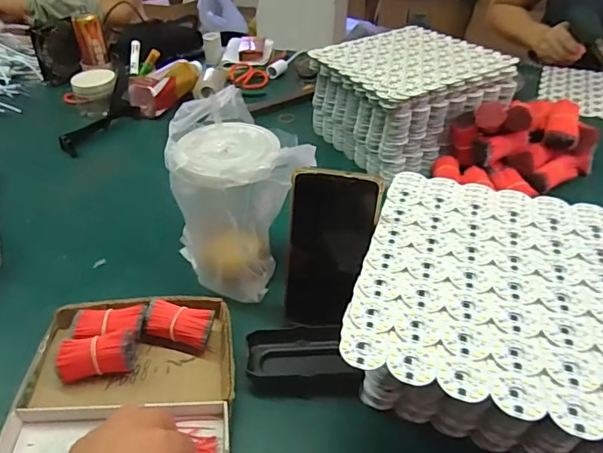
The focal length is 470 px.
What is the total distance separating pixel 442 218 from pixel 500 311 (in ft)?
0.34

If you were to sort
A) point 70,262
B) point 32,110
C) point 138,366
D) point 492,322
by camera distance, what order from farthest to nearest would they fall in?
point 32,110 > point 70,262 > point 138,366 > point 492,322

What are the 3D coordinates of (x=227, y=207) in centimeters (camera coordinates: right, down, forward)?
(-7.2, -1.9, 44.3)

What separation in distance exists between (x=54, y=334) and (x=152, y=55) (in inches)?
23.98

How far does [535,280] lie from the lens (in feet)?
1.24

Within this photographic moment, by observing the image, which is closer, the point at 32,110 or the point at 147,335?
the point at 147,335

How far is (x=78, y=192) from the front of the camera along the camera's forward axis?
26.08 inches

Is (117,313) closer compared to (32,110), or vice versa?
(117,313)

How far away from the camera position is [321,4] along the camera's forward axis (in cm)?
183.1

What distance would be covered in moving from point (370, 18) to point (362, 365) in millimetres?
2460

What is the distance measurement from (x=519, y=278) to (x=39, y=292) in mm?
495

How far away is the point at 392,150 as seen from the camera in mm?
661

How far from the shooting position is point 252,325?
1.576 feet

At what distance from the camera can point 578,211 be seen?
1.455 feet

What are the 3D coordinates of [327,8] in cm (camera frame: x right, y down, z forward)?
(9.3, -85.2, 183.8)

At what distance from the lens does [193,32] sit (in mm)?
1059

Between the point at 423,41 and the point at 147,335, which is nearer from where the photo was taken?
the point at 147,335

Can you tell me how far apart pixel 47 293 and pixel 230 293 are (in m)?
0.22

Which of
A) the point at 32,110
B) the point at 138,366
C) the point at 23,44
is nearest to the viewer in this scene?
the point at 138,366

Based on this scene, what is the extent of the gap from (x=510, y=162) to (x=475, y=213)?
0.26m

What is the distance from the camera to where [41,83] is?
36.38 inches

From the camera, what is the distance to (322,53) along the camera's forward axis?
729 millimetres

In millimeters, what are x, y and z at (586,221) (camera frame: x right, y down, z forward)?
(237, -5, 432)
